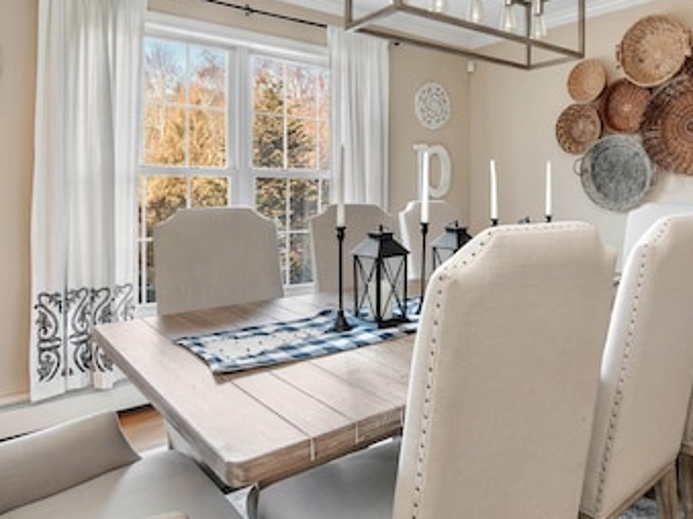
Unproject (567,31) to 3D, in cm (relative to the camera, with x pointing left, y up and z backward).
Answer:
(-161, 166, -360)

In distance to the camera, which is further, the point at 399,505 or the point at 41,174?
the point at 41,174

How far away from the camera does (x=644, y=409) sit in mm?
1276

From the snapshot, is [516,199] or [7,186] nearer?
[7,186]

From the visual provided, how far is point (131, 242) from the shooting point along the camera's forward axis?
3096 mm

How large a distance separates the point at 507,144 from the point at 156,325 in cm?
309

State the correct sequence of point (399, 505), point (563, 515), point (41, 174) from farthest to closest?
point (41, 174), point (563, 515), point (399, 505)

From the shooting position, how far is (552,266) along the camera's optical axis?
83 centimetres

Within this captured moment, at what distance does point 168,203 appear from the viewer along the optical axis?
3.35 m

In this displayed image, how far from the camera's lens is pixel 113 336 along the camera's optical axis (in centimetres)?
182

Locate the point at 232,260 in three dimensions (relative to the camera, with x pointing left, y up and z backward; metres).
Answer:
(0.45, 0.01, -2.35)

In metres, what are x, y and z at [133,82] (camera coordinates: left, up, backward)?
(1.11, 0.96, -3.00)

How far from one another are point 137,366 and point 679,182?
3058 millimetres

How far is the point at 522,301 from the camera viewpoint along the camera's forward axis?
82cm

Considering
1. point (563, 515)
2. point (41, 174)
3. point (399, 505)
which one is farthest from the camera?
point (41, 174)

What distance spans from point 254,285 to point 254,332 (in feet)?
2.00

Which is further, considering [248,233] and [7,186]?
[7,186]

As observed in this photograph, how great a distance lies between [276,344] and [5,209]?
193 cm

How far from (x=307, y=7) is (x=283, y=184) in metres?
1.21

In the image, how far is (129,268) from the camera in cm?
310

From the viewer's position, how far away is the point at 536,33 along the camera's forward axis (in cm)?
197

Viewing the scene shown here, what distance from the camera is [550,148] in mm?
3756

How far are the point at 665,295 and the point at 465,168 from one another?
3355 millimetres
